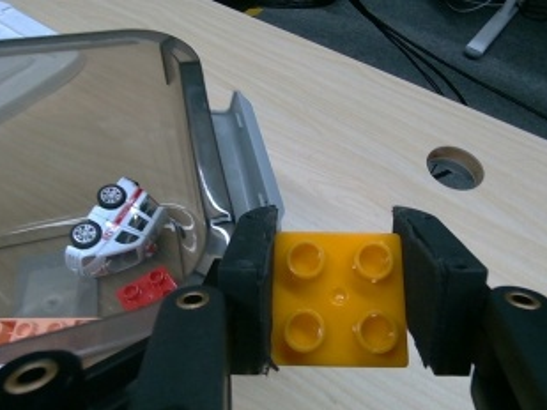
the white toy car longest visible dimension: 59mm
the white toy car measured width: 42mm
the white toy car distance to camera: 226mm
